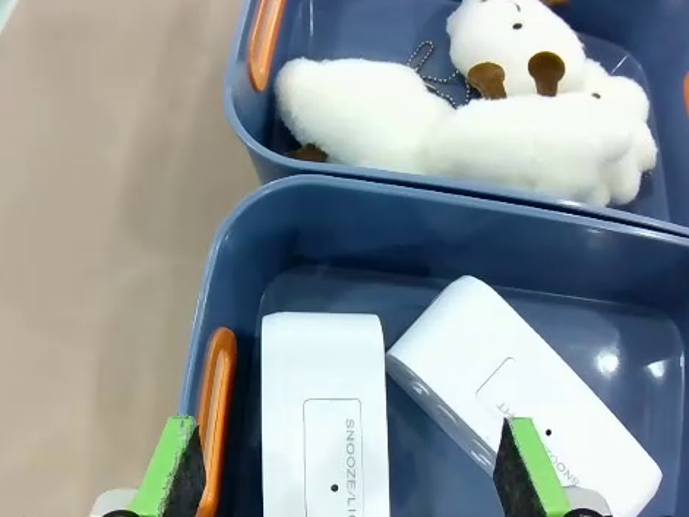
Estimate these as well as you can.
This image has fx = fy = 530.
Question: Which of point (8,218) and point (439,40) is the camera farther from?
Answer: point (439,40)

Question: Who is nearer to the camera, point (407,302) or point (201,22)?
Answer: point (407,302)

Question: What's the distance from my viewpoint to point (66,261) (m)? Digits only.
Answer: 0.286

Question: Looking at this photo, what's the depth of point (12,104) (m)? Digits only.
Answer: 0.321

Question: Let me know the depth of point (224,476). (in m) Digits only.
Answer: 0.234

